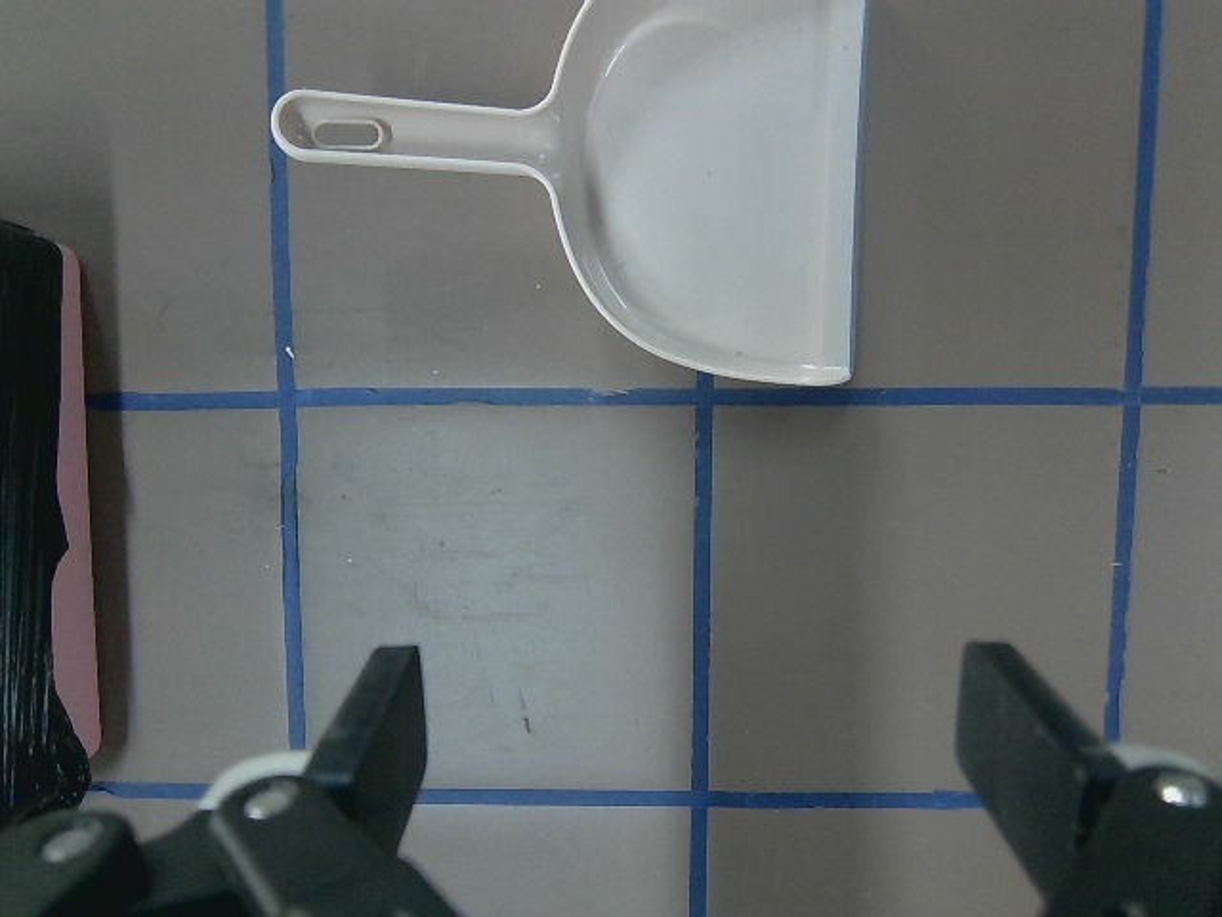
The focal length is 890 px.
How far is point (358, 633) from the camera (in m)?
0.52
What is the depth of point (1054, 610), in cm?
50.8
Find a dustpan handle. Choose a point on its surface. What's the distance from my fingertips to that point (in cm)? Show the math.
Where the fingertips would meet: at (690, 672), depth ≈ 15.9 cm
Dustpan handle: at (346, 128), depth ≈ 43.2 cm
Forward = object depth - fingertip depth = 43.2 - 15.9 = 27.3 cm
Right of the fingertips ≈ -14.7 cm
Down from the fingertips ≈ -19.7 cm
Total distance = √(forward² + right² + down²) = √(27.3² + (-14.7)² + (-19.7)²) = 36.7 cm
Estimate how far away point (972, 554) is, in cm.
50.6
